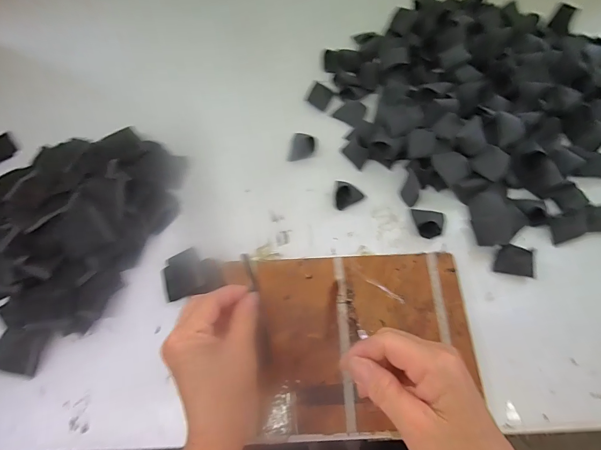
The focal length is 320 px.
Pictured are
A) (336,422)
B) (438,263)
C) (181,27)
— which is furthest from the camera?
(181,27)

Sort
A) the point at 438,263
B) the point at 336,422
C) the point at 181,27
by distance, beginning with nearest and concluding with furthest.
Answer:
the point at 336,422, the point at 438,263, the point at 181,27

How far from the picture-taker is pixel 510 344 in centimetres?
35.3

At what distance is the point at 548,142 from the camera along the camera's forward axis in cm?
40.3

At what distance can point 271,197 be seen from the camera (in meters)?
0.429

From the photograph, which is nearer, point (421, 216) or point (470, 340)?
point (470, 340)

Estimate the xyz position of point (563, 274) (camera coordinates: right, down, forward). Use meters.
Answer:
(0.307, 0.057, 0.378)

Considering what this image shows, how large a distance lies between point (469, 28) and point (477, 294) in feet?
1.251

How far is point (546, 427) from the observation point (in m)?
0.317

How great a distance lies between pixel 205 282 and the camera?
0.378 m

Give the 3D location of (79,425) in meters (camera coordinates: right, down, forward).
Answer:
(-0.229, 0.208, 0.334)

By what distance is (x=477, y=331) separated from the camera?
0.356 meters

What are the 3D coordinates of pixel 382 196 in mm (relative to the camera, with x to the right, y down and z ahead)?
(108, -38, 424)

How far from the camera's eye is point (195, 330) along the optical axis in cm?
22.6

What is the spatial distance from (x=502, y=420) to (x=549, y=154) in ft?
1.008

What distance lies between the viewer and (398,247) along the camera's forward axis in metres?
0.393

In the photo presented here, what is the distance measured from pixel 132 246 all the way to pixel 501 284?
44.1 cm

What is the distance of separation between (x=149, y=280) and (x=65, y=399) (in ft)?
0.478

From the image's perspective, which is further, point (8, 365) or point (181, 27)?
point (181, 27)

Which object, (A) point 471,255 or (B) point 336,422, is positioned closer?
(B) point 336,422

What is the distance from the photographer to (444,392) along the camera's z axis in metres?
0.184

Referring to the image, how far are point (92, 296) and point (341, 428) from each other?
304mm

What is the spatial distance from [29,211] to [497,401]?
56.4 centimetres
